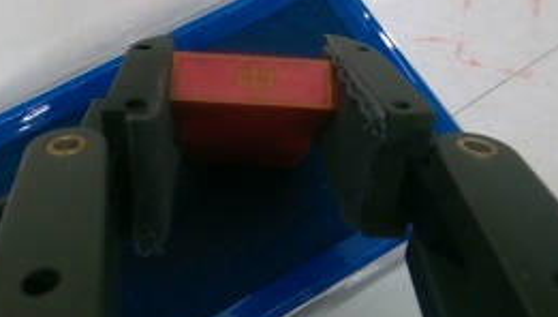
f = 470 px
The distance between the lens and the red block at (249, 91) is 3.9 in.
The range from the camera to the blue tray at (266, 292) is 4.6 in.
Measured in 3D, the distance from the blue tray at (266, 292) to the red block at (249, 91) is 2.0 in.
